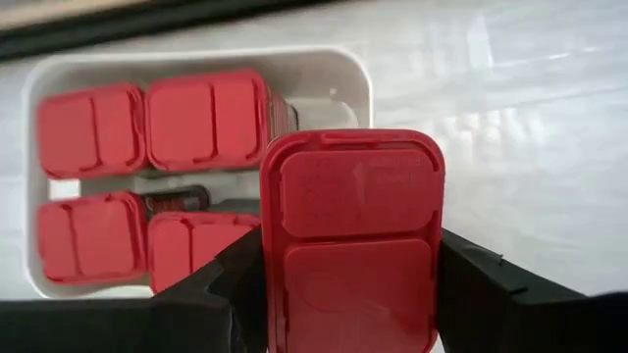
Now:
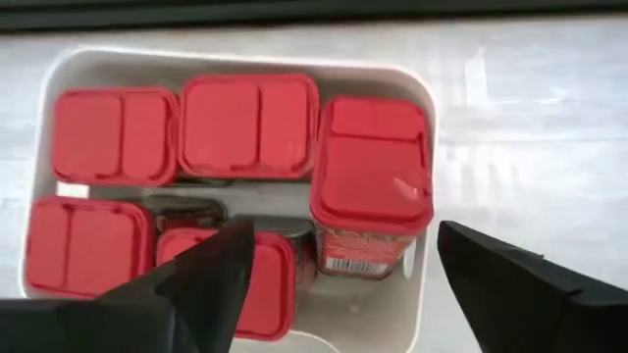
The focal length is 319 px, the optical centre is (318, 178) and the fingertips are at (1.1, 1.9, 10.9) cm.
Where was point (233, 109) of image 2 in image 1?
[190, 106]
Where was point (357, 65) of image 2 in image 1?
[308, 51]
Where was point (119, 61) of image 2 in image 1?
[91, 67]
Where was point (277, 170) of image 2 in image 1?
[233, 159]
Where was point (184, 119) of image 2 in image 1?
[149, 118]
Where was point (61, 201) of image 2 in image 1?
[58, 203]
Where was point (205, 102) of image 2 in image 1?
[166, 101]
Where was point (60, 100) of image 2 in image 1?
[41, 107]
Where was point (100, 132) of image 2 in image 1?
[78, 131]
